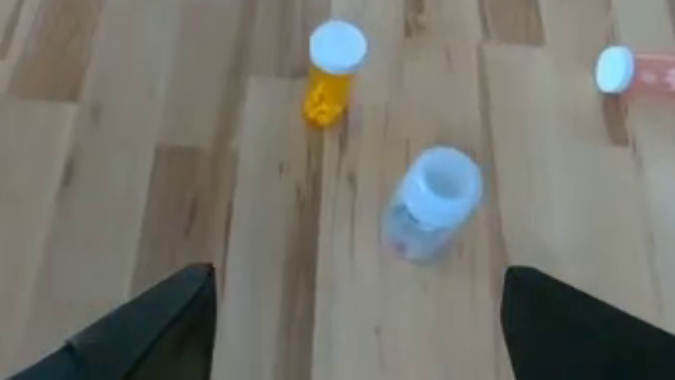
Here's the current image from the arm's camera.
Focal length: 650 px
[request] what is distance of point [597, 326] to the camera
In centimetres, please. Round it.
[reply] approx. 8 centimetres
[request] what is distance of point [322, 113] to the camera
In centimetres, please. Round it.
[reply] approx. 35 centimetres
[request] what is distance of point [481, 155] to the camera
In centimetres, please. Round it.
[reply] approx. 36 centimetres
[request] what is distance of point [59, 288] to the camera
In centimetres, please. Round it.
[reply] approx. 30 centimetres
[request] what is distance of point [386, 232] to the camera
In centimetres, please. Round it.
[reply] approx. 33 centimetres
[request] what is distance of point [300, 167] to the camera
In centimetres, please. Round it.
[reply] approx. 34 centimetres
